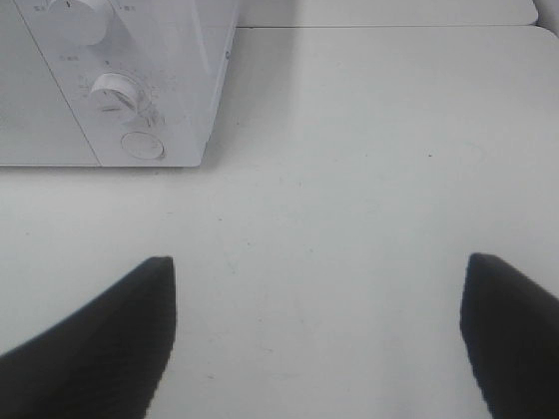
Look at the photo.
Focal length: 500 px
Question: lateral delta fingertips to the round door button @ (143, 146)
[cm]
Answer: left: 14.9

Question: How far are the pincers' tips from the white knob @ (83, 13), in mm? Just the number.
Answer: 281

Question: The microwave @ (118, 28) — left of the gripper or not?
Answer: yes

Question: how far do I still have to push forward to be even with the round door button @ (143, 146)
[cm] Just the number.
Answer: 32.0

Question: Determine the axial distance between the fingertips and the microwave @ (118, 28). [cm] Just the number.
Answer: 26.1

